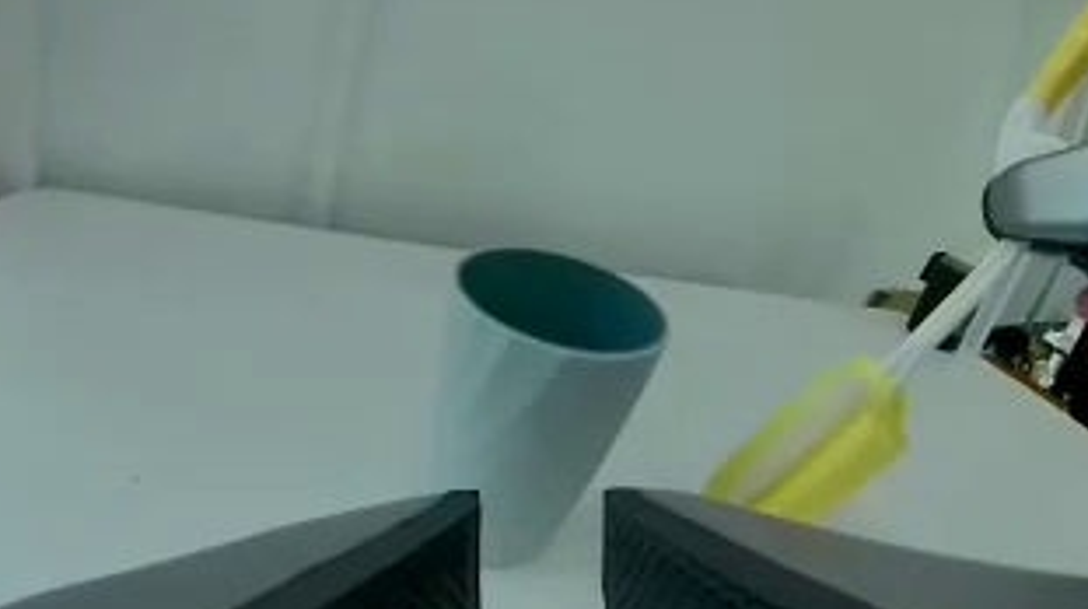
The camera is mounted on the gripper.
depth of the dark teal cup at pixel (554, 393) 15.9cm
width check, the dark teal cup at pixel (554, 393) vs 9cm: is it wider no
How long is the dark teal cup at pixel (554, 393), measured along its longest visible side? 12.8cm
